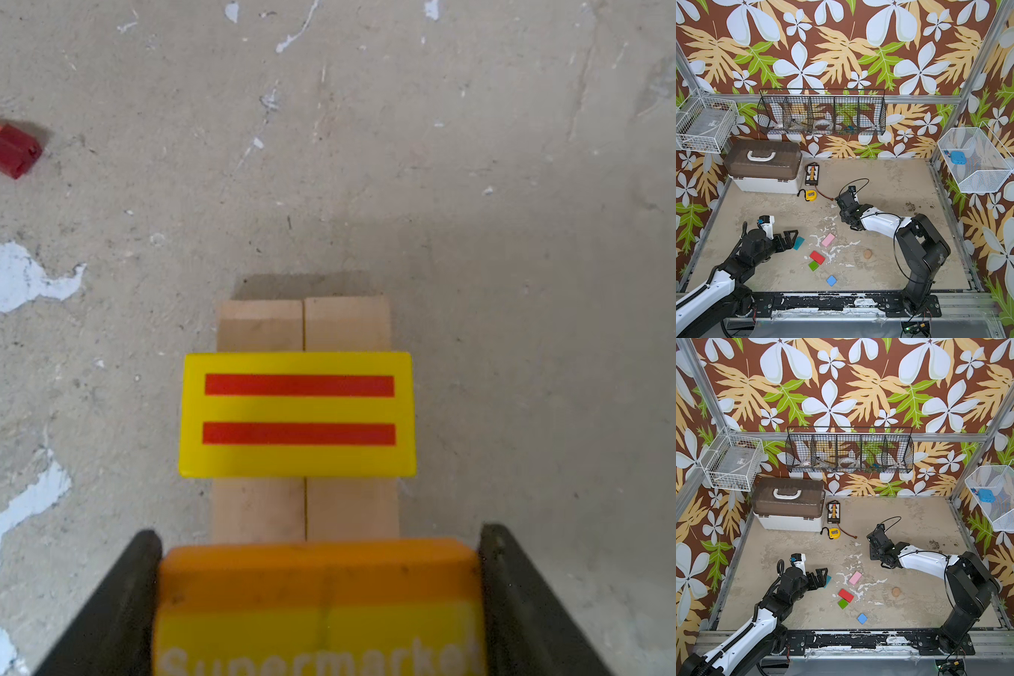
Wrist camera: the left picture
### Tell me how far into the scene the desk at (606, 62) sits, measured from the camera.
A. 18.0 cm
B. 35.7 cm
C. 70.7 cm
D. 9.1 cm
A

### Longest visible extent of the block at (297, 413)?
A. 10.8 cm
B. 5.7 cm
B

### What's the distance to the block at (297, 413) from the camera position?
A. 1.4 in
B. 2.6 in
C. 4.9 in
C

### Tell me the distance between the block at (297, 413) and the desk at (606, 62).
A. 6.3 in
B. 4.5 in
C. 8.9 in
A

